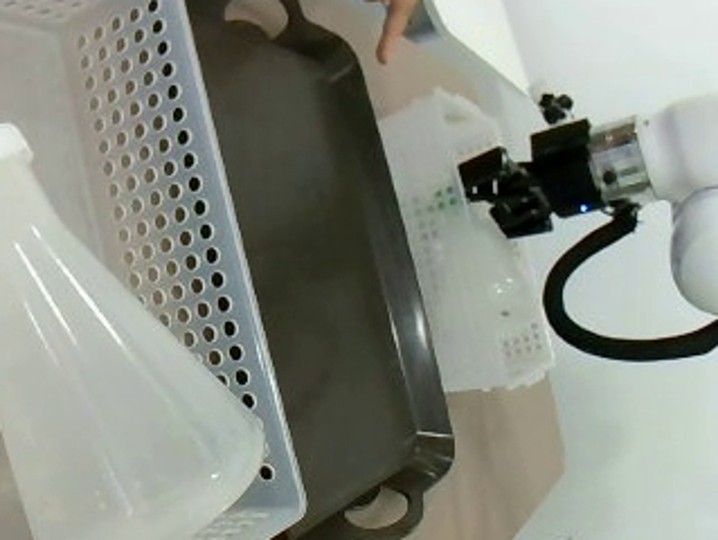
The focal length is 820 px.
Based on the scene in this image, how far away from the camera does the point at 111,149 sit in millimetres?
405

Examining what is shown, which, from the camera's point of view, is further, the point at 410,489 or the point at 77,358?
the point at 410,489

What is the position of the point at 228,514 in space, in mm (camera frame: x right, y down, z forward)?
(-60, 112, 361)

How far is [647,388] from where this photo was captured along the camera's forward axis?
1710mm

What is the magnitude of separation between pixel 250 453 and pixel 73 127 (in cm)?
20.7

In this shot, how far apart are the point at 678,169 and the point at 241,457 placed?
537mm

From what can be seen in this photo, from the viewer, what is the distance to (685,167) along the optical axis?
0.685 metres

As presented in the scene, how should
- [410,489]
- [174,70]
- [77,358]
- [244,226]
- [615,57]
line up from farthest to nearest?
1. [615,57]
2. [410,489]
3. [244,226]
4. [174,70]
5. [77,358]

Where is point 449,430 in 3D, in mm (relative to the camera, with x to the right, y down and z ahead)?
(79, 137, 690)

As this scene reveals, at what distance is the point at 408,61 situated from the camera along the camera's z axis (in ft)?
3.032

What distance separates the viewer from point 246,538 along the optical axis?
338 millimetres

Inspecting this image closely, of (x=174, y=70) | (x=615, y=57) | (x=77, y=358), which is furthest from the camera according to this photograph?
(x=615, y=57)

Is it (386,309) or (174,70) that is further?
(386,309)

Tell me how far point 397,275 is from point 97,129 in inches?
13.69

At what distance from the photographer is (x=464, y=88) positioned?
1.125 meters

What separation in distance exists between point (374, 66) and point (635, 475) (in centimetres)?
127.5

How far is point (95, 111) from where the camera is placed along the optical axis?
1.334 feet

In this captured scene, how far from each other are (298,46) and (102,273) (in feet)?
1.351

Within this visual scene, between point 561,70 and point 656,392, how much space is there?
73.9 cm

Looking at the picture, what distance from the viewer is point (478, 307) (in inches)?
28.71

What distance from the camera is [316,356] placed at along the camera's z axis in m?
0.566

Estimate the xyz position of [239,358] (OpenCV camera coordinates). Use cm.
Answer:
(-5.8, 4.3, 39.1)
